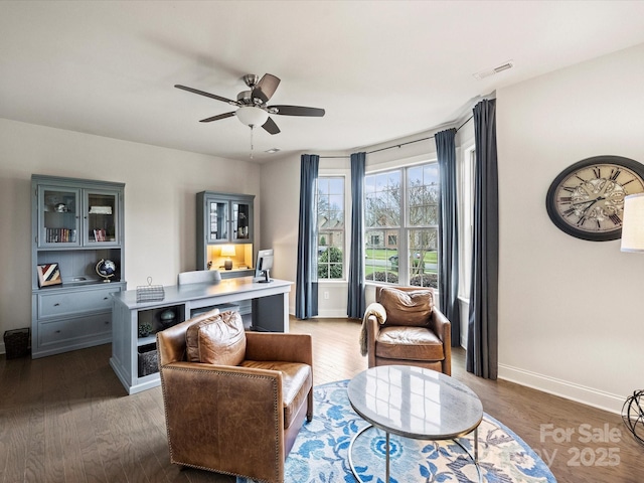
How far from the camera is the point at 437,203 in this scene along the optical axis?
4215 millimetres

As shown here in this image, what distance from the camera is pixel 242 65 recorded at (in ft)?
8.36

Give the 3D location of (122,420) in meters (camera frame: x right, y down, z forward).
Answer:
(-1.53, 1.37, 2.33)

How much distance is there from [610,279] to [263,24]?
10.7ft

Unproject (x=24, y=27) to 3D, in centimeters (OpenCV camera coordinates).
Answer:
(-203, -146, 208)

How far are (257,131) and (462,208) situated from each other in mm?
2884

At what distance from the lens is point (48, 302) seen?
359cm

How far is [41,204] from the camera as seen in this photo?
3.56 metres

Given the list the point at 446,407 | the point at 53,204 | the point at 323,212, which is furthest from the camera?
the point at 323,212

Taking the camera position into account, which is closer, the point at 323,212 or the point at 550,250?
the point at 550,250

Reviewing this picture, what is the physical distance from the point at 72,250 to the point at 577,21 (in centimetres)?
557

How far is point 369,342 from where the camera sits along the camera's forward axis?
9.05 feet

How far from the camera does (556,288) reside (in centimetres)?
268

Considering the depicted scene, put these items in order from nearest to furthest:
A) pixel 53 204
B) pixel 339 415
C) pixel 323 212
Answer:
pixel 339 415, pixel 53 204, pixel 323 212

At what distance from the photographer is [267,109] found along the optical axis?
268cm

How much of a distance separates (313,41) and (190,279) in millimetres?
2845

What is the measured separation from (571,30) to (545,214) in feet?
4.59

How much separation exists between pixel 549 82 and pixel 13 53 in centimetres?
441

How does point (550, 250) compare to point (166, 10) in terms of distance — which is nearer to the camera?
point (166, 10)

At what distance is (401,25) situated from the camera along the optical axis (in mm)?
2062

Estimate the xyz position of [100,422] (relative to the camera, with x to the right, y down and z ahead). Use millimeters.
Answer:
(-1686, 1372, 2311)

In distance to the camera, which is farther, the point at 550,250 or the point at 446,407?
the point at 550,250

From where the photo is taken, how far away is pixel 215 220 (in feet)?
17.1
